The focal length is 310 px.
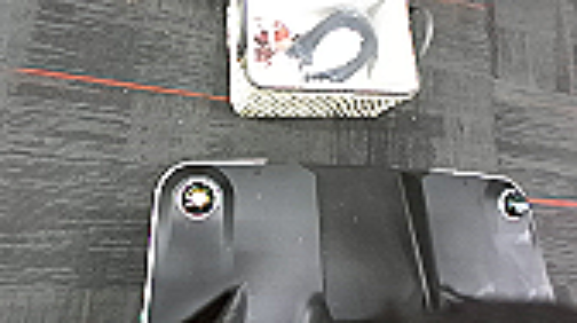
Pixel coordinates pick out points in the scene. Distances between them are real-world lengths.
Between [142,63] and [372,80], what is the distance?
558 millimetres

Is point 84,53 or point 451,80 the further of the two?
point 451,80

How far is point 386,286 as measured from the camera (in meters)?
0.485

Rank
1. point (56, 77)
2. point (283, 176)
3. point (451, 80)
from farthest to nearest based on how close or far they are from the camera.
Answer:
point (451, 80)
point (56, 77)
point (283, 176)

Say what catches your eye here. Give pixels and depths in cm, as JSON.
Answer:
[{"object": "basket", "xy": [321, 53], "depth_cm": 73.4}]

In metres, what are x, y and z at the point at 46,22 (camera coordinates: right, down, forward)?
(-0.498, -0.309, 0.639)

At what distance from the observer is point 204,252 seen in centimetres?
39.9

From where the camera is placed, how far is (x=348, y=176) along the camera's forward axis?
538 millimetres

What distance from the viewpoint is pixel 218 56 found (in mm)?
735

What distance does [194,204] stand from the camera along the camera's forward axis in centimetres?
41.1

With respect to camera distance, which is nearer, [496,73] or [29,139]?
[29,139]

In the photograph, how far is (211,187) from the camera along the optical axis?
1.373ft

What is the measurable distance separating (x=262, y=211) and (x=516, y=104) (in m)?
0.995

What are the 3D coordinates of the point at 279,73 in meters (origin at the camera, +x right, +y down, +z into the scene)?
(-0.010, -0.218, 0.696)

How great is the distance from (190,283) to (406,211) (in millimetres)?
373

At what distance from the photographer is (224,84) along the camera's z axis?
0.731 meters

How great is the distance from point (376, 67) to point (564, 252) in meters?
0.832

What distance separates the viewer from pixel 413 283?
0.495 metres
